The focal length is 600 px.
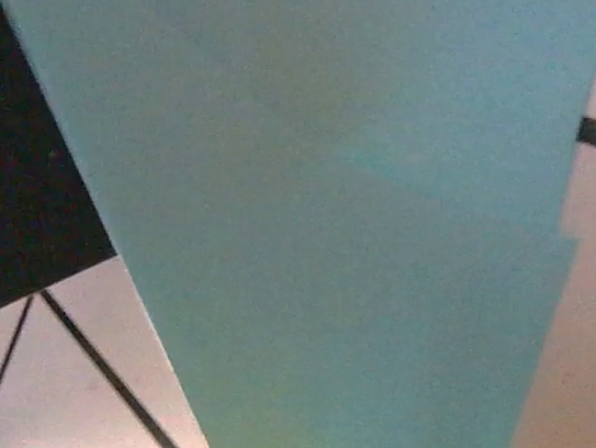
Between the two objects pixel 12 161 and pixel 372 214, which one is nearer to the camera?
pixel 12 161

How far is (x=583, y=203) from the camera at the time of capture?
0.301 feet

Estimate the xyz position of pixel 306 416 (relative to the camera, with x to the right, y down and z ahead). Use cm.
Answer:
(0.2, 3.5, 10.6)

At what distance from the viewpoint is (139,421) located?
0.15m

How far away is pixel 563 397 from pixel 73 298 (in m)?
0.14

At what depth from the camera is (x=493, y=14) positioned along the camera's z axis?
0.345ft

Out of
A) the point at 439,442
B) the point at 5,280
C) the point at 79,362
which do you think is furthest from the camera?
the point at 79,362

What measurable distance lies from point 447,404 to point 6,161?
0.252 feet

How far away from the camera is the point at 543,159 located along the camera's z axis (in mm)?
97

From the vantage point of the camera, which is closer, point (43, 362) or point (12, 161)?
point (12, 161)

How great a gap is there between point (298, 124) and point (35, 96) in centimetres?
4.8

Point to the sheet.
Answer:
[336,203]

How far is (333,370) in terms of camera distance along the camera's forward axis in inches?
4.25

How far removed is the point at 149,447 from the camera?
0.476 feet

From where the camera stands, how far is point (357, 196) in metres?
0.11

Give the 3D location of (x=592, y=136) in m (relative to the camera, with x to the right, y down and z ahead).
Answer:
(0.046, -0.013, 0.093)

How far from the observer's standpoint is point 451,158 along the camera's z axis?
106 mm

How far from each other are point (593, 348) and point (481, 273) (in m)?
0.02
